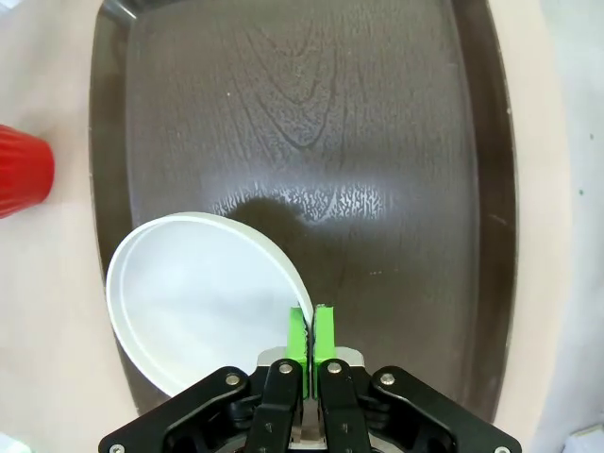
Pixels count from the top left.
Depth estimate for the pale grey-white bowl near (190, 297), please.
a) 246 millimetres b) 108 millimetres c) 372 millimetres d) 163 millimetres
d) 163 millimetres
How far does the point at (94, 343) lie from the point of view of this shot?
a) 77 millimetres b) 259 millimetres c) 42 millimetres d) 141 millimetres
b) 259 millimetres
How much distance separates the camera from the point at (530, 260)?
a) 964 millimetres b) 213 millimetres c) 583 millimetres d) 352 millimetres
b) 213 millimetres
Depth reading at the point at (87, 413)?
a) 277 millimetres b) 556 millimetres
a) 277 millimetres
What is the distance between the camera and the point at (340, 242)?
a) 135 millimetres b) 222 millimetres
b) 222 millimetres
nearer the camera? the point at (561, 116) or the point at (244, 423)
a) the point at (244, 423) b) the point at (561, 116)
a) the point at (244, 423)
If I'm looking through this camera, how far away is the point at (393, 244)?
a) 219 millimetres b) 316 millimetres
a) 219 millimetres
